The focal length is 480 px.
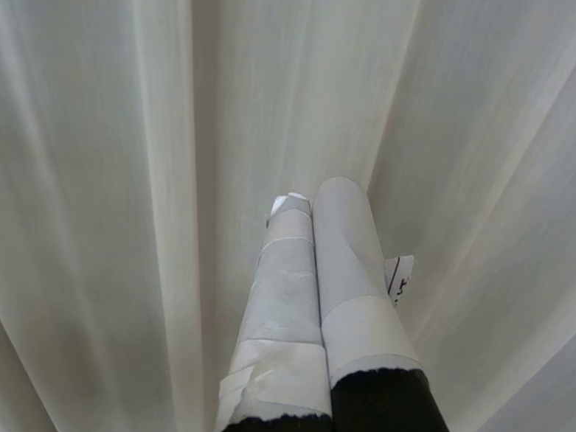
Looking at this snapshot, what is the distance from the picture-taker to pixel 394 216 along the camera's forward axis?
49.5 cm

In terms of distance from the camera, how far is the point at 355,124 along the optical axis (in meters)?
0.421

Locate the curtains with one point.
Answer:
[57, 191]

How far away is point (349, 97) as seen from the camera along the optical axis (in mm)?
404

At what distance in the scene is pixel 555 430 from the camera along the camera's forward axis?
63.8cm

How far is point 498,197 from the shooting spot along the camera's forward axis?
0.460 metres

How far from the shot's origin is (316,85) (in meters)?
0.400

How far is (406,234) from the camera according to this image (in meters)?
0.506
